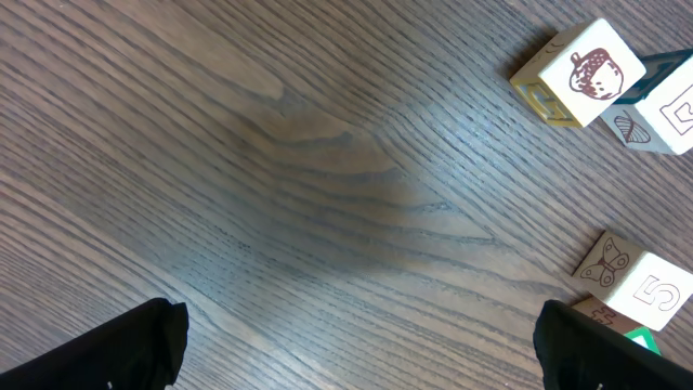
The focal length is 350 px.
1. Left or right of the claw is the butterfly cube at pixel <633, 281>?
right
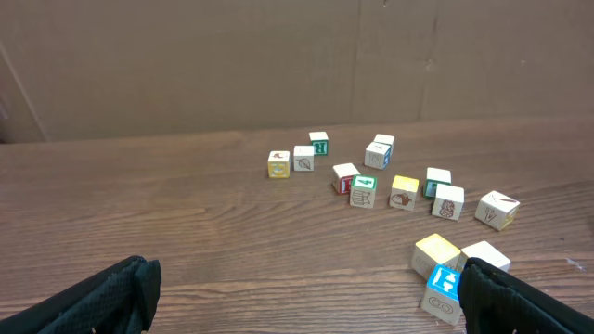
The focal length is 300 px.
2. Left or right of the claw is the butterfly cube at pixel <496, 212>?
right
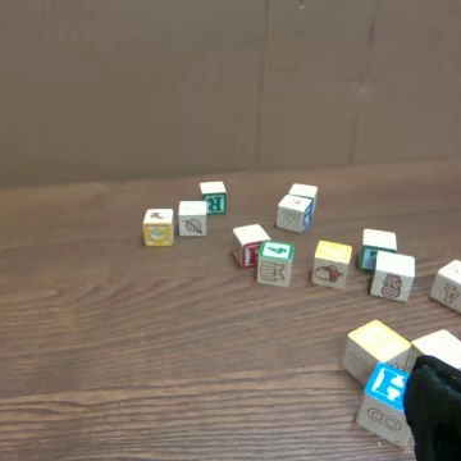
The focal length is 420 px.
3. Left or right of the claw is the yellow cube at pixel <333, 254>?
right
